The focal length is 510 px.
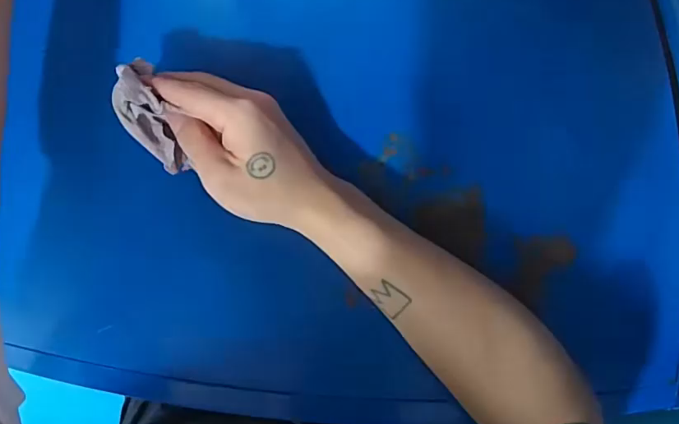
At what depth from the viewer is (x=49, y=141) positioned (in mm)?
355

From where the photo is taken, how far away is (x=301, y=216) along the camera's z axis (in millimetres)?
302

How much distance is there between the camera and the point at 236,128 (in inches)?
11.47

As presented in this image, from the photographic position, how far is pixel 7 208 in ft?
1.147

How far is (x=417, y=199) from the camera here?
1.186 feet

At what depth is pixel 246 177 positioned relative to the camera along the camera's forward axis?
294 mm

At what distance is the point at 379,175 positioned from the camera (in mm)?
364

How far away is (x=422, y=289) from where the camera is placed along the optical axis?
299 mm
